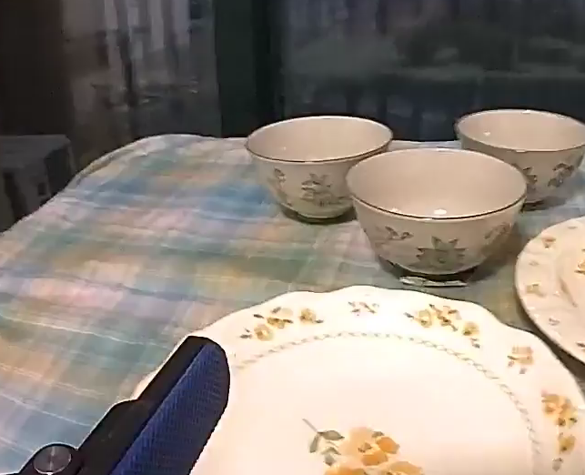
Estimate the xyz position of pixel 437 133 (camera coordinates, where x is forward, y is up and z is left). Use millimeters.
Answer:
(821, 158, -218)

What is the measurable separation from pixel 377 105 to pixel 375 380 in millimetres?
610

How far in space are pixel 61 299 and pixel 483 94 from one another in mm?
640

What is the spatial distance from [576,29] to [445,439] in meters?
0.664

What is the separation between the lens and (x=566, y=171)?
420 mm

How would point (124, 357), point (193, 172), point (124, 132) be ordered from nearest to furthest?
point (124, 357) < point (193, 172) < point (124, 132)

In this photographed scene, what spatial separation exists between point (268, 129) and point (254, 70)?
1.029 ft

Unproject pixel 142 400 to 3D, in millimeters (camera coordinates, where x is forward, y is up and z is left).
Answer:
(96, -29, 28)

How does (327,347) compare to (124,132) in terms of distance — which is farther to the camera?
(124,132)

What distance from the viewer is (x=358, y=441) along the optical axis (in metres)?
0.258

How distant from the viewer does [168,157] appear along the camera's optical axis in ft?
2.144

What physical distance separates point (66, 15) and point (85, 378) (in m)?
0.913

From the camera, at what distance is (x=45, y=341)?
36.0 centimetres

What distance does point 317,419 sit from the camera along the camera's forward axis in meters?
0.274

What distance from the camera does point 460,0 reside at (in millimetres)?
711

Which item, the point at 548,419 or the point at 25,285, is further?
the point at 25,285

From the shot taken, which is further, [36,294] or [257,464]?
[36,294]

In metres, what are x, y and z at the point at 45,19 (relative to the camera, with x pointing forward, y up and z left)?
(1.026, 0.417, 0.541)

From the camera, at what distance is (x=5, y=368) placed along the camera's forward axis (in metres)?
0.336

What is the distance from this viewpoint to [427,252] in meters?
0.336

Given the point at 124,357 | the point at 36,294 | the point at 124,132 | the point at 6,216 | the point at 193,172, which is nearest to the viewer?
the point at 124,357

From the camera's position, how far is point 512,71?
2.417ft

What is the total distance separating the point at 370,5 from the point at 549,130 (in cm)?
38.7
